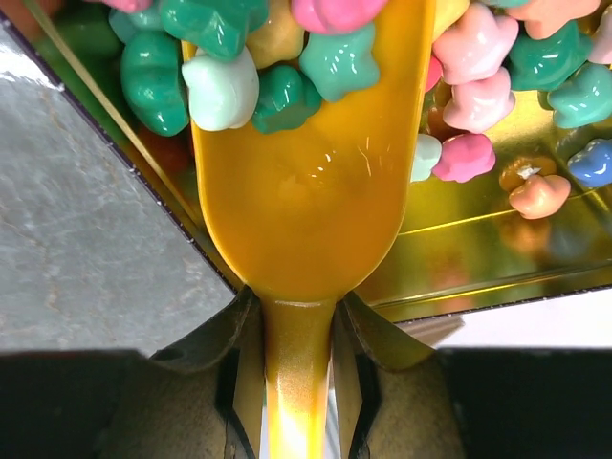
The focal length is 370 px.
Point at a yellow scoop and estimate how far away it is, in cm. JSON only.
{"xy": [302, 205], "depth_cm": 11.9}
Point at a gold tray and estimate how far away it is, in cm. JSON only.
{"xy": [466, 253], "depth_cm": 19.2}
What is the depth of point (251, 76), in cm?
9.7
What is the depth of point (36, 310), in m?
0.232
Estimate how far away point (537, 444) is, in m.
0.029
